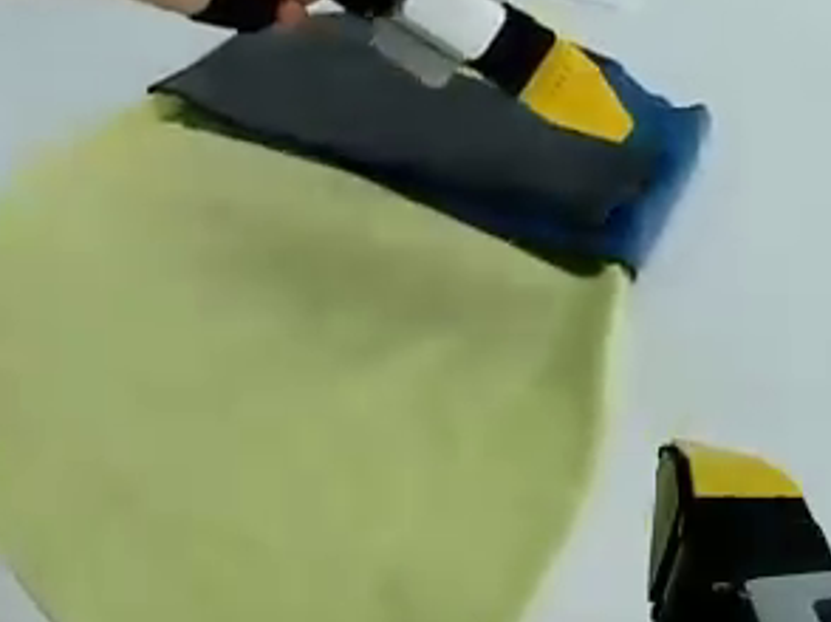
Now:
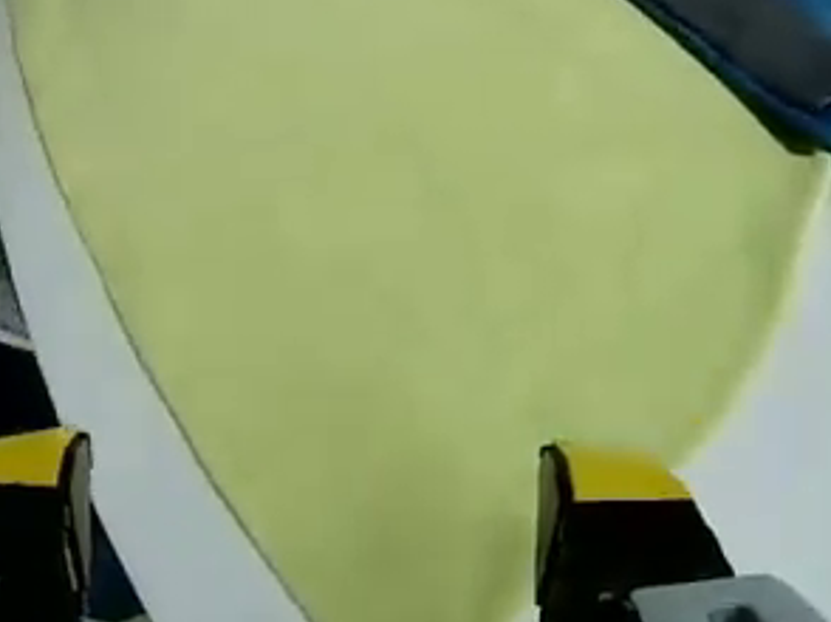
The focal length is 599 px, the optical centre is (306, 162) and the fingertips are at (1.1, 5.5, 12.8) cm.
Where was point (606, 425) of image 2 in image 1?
[459, 579]
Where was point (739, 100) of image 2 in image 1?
[515, 246]
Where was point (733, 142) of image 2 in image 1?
[516, 293]
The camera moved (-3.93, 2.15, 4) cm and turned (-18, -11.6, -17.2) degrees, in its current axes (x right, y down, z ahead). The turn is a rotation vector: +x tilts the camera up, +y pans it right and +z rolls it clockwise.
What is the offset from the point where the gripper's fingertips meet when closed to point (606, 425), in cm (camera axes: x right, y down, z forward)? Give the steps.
Match in image 1: (459, 579)
Lens distortion: too large to triangulate
Depth: about 14.2 cm
Right of the camera: about 8.5 cm
Down from the camera: about 7.4 cm
Offset = (right, down, depth) - fingertips = (8.5, 7.4, 14.2) - (1.1, 5.5, 12.8) = (7.4, 1.9, 1.4) cm
Would closing now pinch that exact spot? no
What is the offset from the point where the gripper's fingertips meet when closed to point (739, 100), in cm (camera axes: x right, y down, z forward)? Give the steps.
Match in image 1: (515, 246)
Lens distortion: too large to triangulate
Depth: about 20.6 cm
Right of the camera: about 18.5 cm
Down from the camera: about -2.7 cm
Offset = (right, down, depth) - fingertips = (18.5, -2.7, 20.6) - (1.1, 5.5, 12.8) = (17.4, -8.2, 7.8) cm
Would closing now pinch that exact spot? no
